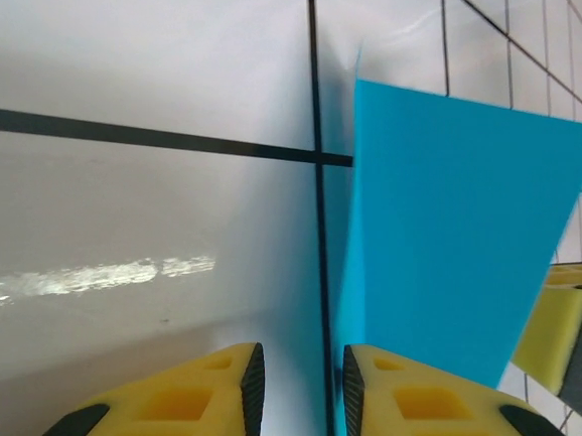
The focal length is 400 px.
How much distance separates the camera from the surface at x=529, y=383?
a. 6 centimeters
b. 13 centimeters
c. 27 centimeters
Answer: c.
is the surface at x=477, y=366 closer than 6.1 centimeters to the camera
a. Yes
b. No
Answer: b.
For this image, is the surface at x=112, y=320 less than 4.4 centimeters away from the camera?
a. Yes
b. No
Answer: b.
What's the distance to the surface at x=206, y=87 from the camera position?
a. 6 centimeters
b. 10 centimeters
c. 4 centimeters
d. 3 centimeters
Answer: b.
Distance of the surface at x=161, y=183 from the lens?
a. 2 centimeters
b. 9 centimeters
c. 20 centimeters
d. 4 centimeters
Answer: b.
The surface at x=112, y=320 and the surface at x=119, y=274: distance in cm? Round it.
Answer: 1 centimeter
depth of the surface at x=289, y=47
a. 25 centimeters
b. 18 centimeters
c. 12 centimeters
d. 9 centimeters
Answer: c.
